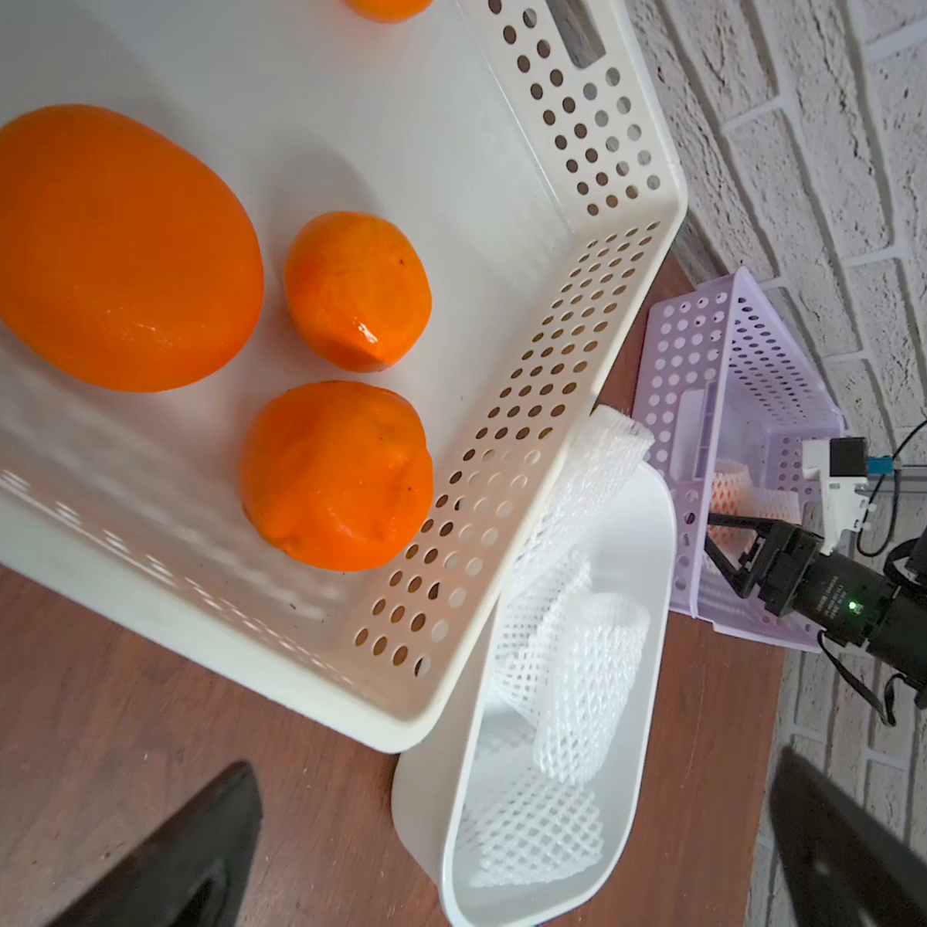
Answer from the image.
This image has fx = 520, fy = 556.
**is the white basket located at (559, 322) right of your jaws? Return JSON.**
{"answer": true}

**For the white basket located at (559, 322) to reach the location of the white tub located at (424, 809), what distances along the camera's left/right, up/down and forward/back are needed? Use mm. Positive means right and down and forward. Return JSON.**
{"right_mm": -69, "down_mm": 233, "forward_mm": -66}

